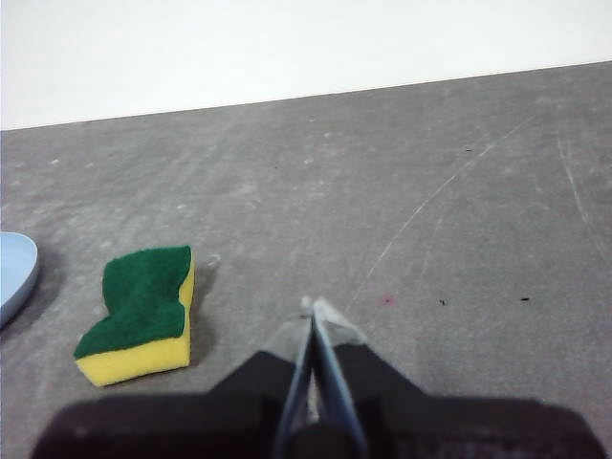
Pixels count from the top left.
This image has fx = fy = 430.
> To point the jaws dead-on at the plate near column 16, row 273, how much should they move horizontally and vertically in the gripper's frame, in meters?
left by 0.265 meters, then down by 0.105 meters
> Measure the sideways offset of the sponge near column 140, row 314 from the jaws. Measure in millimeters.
left by 113 millimeters
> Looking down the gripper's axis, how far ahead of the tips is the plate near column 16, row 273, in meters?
0.232 meters
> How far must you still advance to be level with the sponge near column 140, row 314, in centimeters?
12.9 centimeters
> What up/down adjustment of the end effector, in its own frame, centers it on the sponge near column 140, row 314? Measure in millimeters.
down by 82 millimeters
